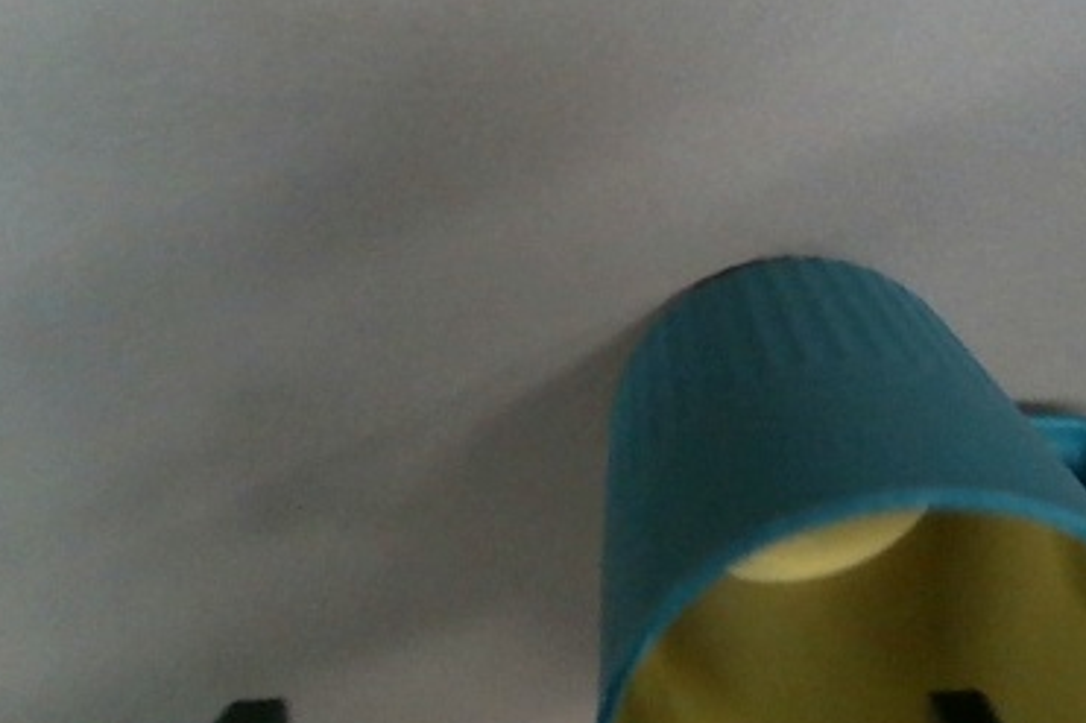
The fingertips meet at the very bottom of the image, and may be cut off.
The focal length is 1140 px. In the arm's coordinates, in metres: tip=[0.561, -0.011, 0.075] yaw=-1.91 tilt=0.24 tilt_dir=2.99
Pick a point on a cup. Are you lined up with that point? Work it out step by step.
Cup: at (815, 490)
Going straight down, the gripper lands at: (614, 715)
Gap right in the image ≈ 0.028 m
Gap up in the image ≈ 0.037 m
Image right, in the arm's axes = (cos(yaw), sin(yaw)) = (cos(-1.91), sin(-1.91)) = (-0.333, -0.943)
Image up, in the arm's axes = (-sin(yaw), cos(yaw)) = (0.943, -0.333)
Move = gap right × image right + gap up × image up = 0.028 × (-0.333, -0.943) + 0.037 × (0.943, -0.333) = (0.026, -0.039) m
Goal = tip + move = (0.561, -0.011) + (0.026, -0.039) = (0.587, -0.050) m
Length of the move = √(0.026² + (-0.039)²) = 0.047 m
Lined up (within 0.02 m)? 0.047 ≥ 0.02, so no
